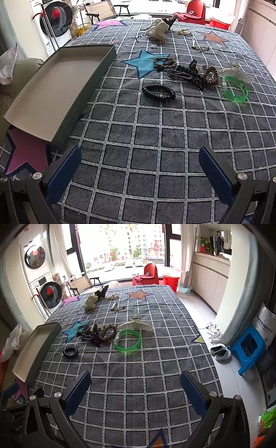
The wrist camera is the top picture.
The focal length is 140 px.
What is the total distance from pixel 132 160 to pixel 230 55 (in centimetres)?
44.5

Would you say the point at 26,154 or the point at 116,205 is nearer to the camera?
the point at 116,205

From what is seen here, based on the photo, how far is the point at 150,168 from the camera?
0.19 meters

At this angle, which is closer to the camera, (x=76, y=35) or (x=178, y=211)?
(x=178, y=211)

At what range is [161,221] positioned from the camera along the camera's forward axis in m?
0.14

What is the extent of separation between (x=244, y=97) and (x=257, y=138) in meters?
0.10

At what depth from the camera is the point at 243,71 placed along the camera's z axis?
270 millimetres

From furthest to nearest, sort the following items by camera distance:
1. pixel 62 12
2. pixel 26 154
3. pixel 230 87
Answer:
pixel 62 12, pixel 230 87, pixel 26 154

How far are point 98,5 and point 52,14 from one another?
59.5 cm

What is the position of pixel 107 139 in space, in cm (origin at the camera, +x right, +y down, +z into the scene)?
(-4.9, 4.6, 22.3)

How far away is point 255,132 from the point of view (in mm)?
206

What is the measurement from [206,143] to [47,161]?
0.27m

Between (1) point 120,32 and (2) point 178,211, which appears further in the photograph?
(1) point 120,32

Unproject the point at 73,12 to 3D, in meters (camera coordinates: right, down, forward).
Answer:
(-0.882, -1.337, 1.386)

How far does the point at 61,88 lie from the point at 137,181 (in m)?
0.27

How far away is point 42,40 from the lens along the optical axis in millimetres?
952

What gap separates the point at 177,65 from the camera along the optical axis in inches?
13.18

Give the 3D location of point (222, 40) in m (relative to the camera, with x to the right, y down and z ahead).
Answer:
(0.345, -0.287, 0.441)

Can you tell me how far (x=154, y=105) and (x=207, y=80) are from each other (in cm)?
14.4

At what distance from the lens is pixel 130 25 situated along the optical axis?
539mm

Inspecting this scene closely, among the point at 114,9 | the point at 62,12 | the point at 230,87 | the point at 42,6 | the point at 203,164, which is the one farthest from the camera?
the point at 114,9

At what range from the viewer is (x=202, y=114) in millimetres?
242

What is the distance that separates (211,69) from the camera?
29.0 cm
